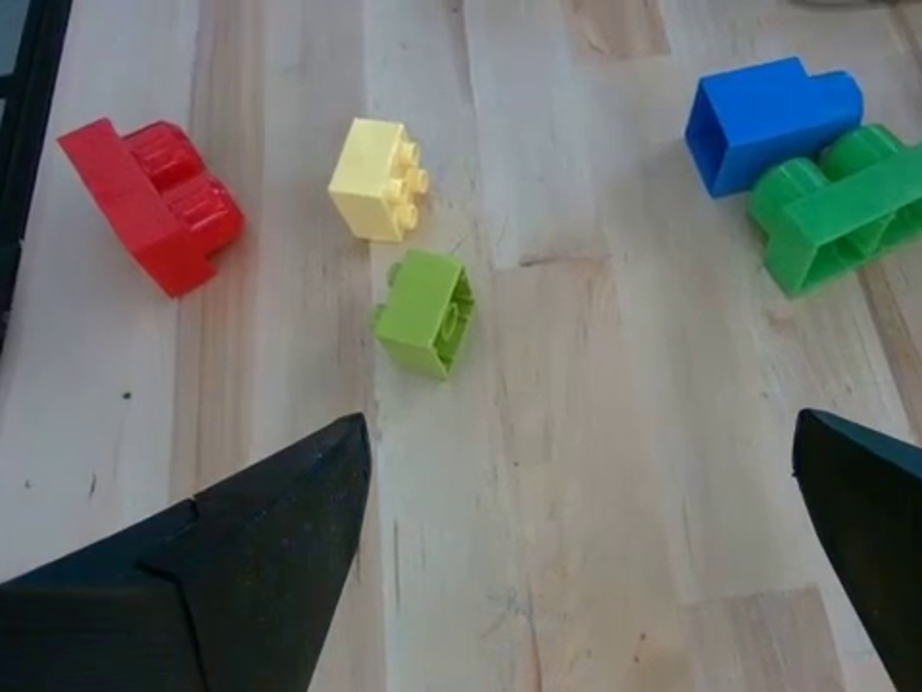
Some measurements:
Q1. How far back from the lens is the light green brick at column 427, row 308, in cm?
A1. 19.6 centimeters

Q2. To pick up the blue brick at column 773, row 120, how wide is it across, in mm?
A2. 36 millimeters

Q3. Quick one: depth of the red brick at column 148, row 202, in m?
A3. 0.215 meters

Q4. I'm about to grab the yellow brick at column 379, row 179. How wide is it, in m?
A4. 0.036 meters

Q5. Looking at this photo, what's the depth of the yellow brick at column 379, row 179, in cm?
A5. 21.5 centimeters

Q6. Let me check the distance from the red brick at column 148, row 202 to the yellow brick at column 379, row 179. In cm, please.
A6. 8.1 centimeters

